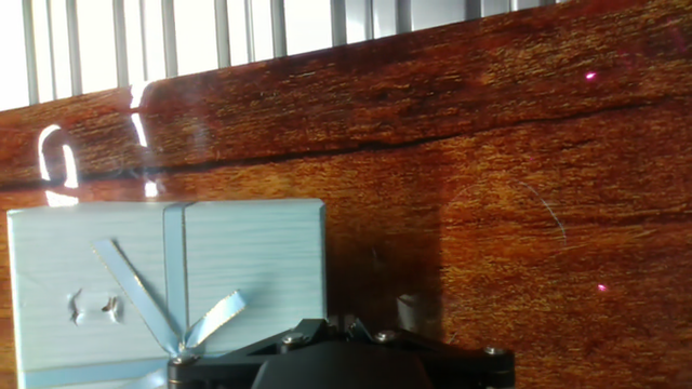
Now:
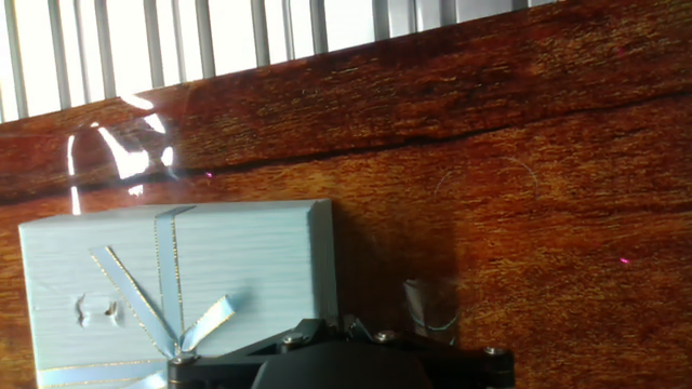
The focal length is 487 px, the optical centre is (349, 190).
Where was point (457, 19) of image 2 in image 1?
[412, 28]
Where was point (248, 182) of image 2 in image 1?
[205, 181]
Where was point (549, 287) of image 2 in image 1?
[496, 297]
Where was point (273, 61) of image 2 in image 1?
[233, 63]
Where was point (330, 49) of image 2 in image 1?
[289, 53]
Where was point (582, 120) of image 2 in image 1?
[530, 130]
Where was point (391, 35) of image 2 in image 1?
[348, 41]
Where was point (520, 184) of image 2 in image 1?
[469, 192]
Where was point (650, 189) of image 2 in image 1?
[597, 201]
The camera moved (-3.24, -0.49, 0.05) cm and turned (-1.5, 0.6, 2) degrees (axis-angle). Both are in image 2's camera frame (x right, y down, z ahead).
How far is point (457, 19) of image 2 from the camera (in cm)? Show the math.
Match in image 1: (412, 28)
Lens distortion: small
Corrected for the turn = (412, 28) rotated by (1.5, -0.6, -2) degrees = (401, 12)
Parallax in x = 401 - 457 = -56 px
Pixels from centre = 401 - 349 = 52 px
Depth = (focal length * move right - pixels from centre * move ahead) / parallax = (487 * (-3.24) - 52 * 0.05) / (-56) = (-1577.88 - 2.6) / (-56) = -1580.48 / (-56) = 28.2 cm
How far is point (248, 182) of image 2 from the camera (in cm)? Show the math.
Match in image 1: (205, 181)
Lens distortion: small
Corrected for the turn = (205, 181) rotated by (1.5, -0.6, -2) degrees = (199, 173)
Parallax in x = 199 - 248 = -49 px
Pixels from centre = 199 - 349 = -150 px
Depth = (focal length * move right - pixels from centre * move ahead) / parallax = (487 * (-3.24) - (-150) * 0.05) / (-49) = (-1577.88 - (-7.5)) / (-49) = -1570.38 / (-49) = 32.0 cm
